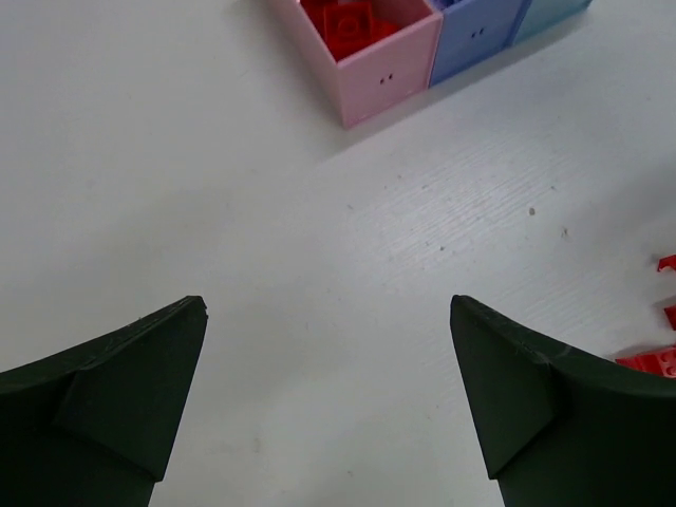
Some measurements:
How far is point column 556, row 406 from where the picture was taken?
7.7 cm.
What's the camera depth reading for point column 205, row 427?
28.0 cm.
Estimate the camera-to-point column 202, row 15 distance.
35.7 cm.
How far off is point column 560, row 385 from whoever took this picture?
7.6 cm.
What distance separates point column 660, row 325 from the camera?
27.3 cm.
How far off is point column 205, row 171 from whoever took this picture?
32.3 cm.
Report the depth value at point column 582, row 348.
27.4 cm.
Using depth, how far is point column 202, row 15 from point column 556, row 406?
40.4 cm.
